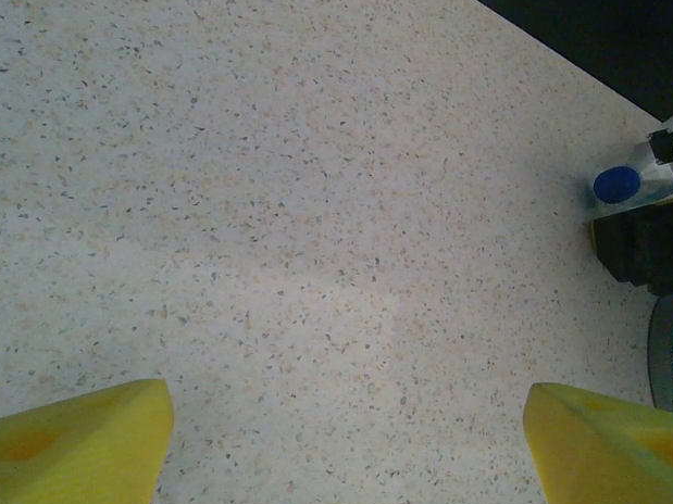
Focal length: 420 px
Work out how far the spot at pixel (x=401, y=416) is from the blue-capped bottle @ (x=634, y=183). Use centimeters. 29.3 cm
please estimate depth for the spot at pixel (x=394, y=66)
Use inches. 12.1 in
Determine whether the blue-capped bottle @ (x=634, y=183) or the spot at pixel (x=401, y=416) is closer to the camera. The spot at pixel (x=401, y=416)
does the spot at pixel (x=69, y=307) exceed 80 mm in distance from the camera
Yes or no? Yes
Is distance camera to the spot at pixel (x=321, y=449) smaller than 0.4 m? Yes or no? Yes
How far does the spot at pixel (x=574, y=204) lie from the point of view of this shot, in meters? 0.376 m
